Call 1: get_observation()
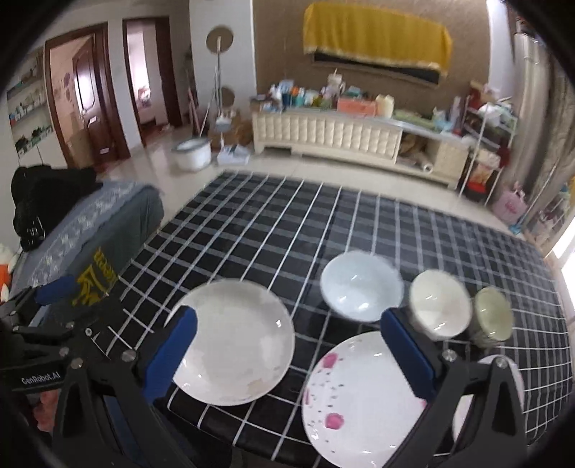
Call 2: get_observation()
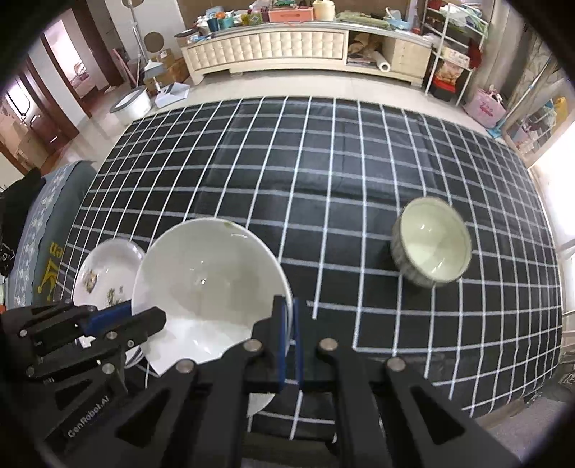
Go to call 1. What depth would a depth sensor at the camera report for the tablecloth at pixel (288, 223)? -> 455mm
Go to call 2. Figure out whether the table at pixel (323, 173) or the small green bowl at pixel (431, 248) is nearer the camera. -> the small green bowl
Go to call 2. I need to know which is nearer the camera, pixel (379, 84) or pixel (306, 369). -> pixel (306, 369)
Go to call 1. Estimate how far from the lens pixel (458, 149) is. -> 1189mm
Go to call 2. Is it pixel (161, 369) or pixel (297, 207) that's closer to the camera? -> pixel (161, 369)
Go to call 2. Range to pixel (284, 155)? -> 332mm
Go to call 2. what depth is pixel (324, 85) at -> 1119mm
